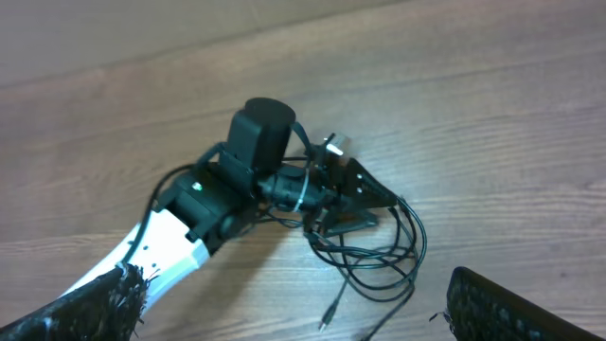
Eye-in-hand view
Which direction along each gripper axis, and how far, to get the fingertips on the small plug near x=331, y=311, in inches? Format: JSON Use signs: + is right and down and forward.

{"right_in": 1.8, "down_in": 12.5, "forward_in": 10.3}

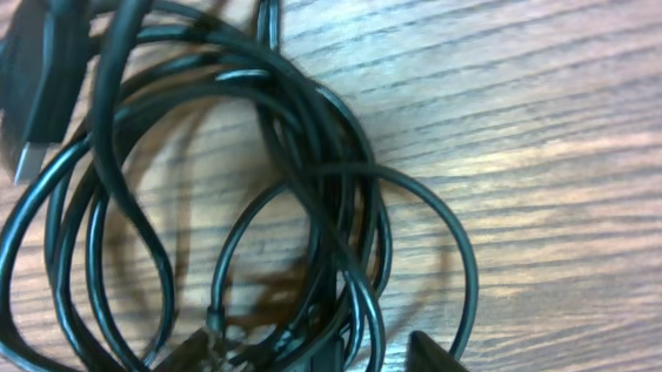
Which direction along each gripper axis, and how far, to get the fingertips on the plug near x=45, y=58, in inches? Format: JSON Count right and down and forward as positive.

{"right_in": -2.1, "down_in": -2.7, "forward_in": 0.2}

